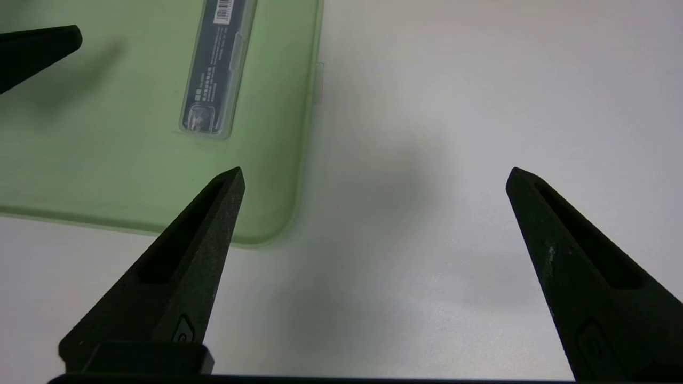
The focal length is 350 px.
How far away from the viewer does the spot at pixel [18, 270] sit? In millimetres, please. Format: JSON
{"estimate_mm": 280}
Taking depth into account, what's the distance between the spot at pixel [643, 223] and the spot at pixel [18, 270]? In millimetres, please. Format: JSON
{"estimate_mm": 460}
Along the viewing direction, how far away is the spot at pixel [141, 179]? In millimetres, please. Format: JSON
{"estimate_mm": 269}
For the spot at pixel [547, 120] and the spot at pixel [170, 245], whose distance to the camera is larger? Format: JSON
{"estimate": "spot at pixel [547, 120]"}
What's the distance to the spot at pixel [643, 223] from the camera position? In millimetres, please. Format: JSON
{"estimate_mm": 216}
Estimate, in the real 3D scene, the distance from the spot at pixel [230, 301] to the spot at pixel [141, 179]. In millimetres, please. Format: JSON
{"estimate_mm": 119}
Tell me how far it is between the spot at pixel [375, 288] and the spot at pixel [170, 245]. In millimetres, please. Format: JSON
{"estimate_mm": 175}
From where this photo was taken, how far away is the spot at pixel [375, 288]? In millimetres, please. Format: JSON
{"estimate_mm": 237}
